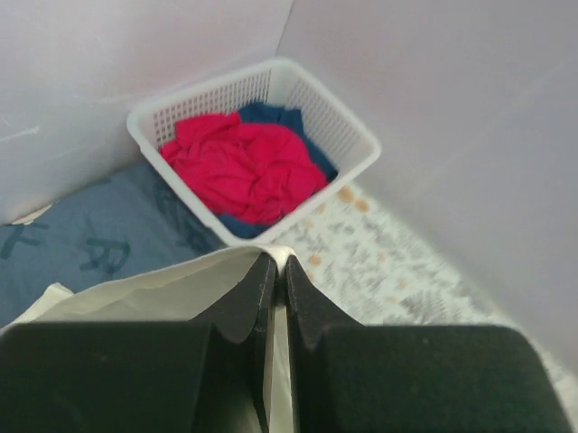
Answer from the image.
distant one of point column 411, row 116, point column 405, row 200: point column 405, row 200
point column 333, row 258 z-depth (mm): 596
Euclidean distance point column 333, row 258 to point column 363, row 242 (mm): 75
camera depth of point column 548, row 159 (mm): 503
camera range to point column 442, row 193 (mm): 636
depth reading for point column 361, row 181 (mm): 706
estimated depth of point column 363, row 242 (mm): 635
